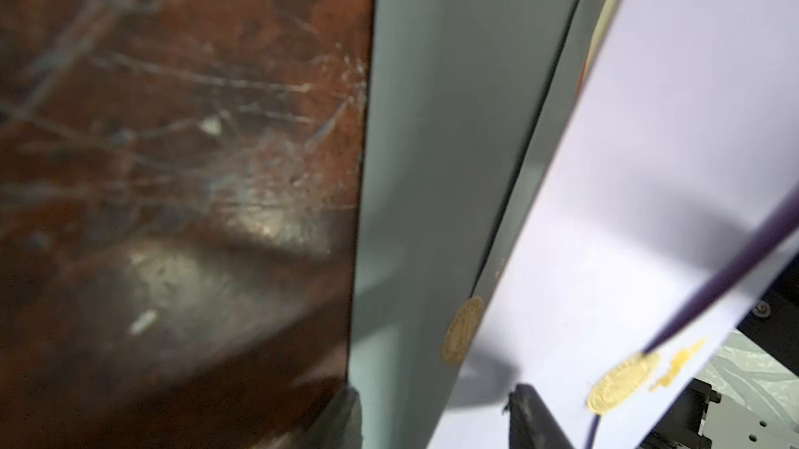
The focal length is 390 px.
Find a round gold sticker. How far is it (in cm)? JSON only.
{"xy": [627, 376], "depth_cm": 12.3}
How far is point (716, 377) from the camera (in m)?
0.680
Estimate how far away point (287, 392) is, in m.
0.079
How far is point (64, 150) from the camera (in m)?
0.039
